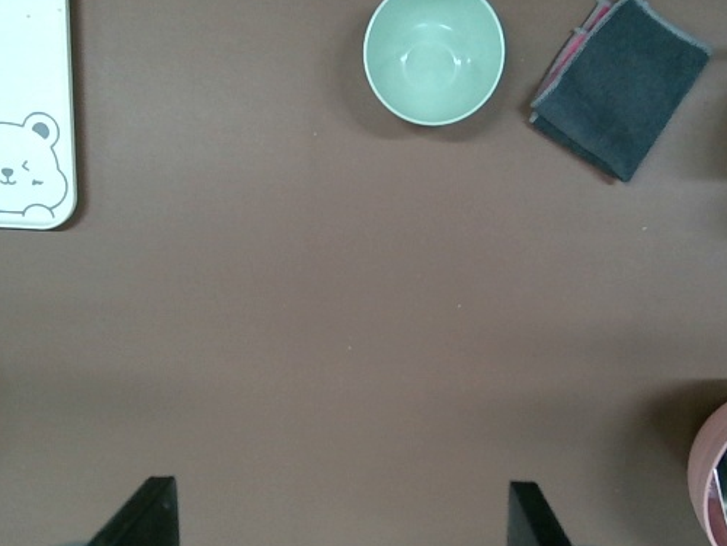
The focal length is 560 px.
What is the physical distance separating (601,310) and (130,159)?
0.48m

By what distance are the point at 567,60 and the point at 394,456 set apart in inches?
16.52

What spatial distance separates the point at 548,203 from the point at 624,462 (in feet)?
0.92

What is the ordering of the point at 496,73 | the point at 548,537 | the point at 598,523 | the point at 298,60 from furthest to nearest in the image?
the point at 598,523 → the point at 298,60 → the point at 496,73 → the point at 548,537

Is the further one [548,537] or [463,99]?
[463,99]

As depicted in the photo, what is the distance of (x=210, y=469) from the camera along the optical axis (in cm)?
59.0

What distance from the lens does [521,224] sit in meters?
0.54

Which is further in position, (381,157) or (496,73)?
(381,157)

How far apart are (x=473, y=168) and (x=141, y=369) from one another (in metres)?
0.39

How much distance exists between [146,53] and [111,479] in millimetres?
435

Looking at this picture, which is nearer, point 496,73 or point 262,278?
point 496,73

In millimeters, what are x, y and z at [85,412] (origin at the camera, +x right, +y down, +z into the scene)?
(-289, 146, 589)

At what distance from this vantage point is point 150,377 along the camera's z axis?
1.907ft

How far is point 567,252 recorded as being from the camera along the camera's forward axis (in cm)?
54.4

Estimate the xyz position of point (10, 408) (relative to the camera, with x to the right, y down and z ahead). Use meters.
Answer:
(-0.368, 0.142, 0.593)

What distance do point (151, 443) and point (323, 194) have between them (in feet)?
1.03

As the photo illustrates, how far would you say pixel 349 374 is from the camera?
0.57 meters

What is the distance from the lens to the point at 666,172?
53.0 centimetres

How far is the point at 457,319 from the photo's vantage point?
0.56m

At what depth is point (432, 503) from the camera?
0.58 metres

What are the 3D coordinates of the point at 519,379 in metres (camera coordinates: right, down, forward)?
(0.159, 0.108, 0.562)

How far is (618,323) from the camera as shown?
550 millimetres

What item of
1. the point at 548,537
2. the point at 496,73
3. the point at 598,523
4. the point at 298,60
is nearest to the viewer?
the point at 548,537
